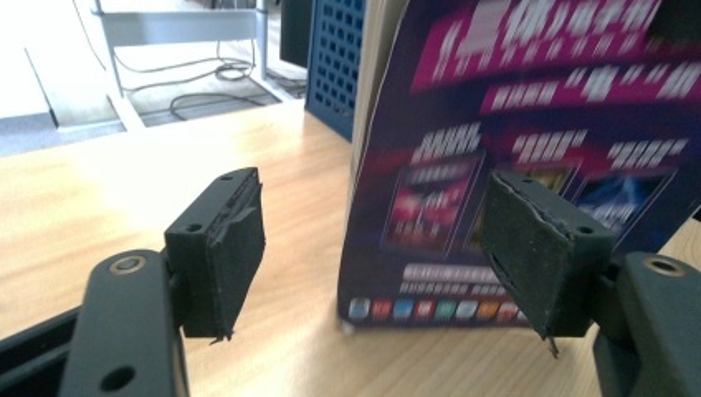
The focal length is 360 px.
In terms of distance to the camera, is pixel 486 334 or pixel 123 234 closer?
pixel 486 334

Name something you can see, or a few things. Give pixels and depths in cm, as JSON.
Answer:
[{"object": "magazine cover", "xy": [511, 156], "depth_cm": 16.7}]

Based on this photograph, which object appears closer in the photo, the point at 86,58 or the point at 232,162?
the point at 232,162

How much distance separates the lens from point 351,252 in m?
0.20

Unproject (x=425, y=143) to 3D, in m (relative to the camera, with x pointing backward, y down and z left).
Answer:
(-0.161, -0.025, -0.034)

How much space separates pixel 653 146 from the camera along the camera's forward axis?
0.16 m

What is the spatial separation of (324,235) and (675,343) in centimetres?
28.5

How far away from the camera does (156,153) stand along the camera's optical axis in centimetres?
38.3

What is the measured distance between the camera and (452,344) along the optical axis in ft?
0.84

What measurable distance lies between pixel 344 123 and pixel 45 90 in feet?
6.10

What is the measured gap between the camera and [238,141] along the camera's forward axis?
0.43 metres

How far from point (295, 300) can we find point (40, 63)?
7.704ft

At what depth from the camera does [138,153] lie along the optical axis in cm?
37.9

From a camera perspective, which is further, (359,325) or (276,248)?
(276,248)

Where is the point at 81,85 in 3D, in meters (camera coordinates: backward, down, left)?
(-1.735, -0.553, 1.310)

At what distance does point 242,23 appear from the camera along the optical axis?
1817 millimetres

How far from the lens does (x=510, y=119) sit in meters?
0.15

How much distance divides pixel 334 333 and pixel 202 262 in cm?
19.9
